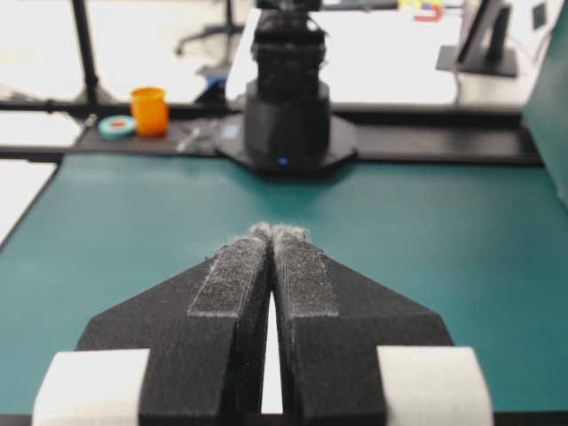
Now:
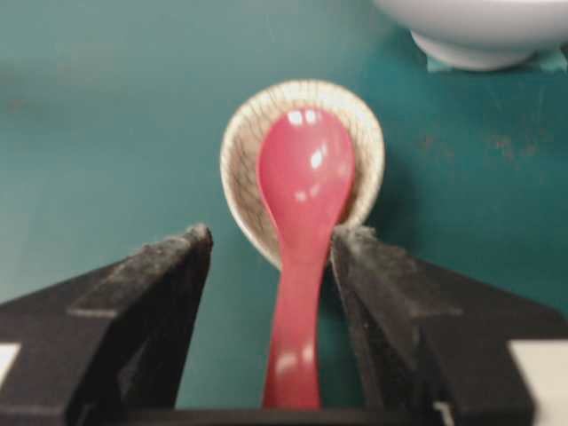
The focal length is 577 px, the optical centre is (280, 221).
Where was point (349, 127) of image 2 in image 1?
out of view
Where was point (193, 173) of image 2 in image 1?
out of view
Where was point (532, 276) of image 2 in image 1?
out of view
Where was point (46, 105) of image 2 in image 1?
out of view
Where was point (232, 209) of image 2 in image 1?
out of view
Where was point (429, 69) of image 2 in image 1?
out of view
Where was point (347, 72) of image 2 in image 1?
out of view
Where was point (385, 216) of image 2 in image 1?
out of view
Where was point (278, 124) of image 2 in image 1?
out of view
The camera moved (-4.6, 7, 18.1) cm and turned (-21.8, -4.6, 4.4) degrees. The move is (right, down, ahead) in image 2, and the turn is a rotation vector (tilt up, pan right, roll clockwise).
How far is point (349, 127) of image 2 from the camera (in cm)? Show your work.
Match in image 1: out of view, so can't triangulate
Depth by eye: about 23.0 cm
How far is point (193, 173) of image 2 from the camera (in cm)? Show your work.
Match in image 1: out of view, so can't triangulate
Depth by eye: about 26.2 cm
